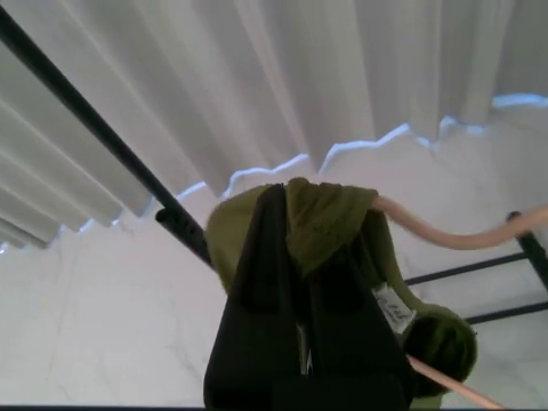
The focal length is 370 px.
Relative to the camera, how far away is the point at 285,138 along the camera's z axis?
137.6 centimetres

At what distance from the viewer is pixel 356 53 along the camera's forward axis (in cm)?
108.6

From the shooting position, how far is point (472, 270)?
1.082 m

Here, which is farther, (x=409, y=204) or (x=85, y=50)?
(x=409, y=204)

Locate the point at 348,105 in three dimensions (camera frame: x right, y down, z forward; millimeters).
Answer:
(254, -341, 1277)

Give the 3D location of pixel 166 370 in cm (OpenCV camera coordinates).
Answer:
(-36.1, 55.3, 121.2)

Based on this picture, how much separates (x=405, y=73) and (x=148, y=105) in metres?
0.812

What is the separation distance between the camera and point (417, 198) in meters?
1.256

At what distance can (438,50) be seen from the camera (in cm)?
104.7

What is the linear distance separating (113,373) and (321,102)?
1184 millimetres

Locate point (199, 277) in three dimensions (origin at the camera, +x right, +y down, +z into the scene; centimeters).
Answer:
(-27.6, 26.8, 134.9)

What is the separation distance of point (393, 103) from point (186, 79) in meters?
0.698

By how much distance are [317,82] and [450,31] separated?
386 millimetres

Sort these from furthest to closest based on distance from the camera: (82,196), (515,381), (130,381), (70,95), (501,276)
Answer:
(82,196) → (130,381) → (501,276) → (515,381) → (70,95)

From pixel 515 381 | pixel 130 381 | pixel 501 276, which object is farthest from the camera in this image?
pixel 130 381

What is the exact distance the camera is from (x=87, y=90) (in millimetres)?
1080

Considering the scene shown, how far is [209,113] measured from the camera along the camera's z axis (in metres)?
1.258

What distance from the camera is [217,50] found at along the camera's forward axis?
104.2 centimetres

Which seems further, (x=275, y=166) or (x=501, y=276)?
(x=275, y=166)

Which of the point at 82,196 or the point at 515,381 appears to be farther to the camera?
the point at 82,196

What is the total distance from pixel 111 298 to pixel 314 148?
97.6 cm

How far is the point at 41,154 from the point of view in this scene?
1269 mm

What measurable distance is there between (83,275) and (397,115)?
1403 millimetres
